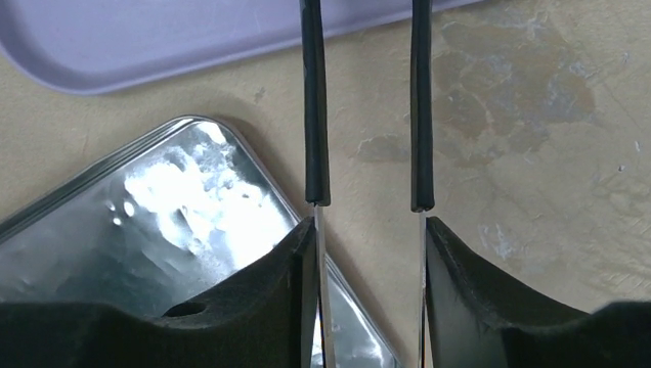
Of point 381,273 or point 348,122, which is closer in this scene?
point 348,122

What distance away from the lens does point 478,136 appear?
0.683 ft

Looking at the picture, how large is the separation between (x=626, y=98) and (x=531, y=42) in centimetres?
5.6

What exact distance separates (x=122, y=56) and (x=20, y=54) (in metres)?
0.040

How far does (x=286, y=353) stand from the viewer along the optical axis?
7.8 centimetres

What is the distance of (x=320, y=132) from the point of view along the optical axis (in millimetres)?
129

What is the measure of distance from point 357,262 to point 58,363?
202 millimetres

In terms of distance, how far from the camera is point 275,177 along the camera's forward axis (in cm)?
21.9

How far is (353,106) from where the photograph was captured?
0.208 meters

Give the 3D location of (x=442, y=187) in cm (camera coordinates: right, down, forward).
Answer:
(5.9, 0.2, 21.7)

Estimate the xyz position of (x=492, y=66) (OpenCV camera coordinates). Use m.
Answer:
(0.078, -0.055, 0.199)

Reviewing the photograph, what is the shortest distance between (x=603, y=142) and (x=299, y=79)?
0.151 metres

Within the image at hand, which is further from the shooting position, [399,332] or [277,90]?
[399,332]

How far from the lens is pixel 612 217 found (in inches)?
8.46

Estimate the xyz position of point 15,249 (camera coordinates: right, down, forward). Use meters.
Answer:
(-0.150, 0.032, 0.234)

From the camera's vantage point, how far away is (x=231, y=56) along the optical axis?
19.5 centimetres

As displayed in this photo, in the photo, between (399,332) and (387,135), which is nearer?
(387,135)

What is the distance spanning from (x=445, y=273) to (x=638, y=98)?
174 mm

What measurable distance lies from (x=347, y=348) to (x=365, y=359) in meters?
0.013

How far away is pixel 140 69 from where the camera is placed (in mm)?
206

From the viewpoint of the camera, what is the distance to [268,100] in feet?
0.689
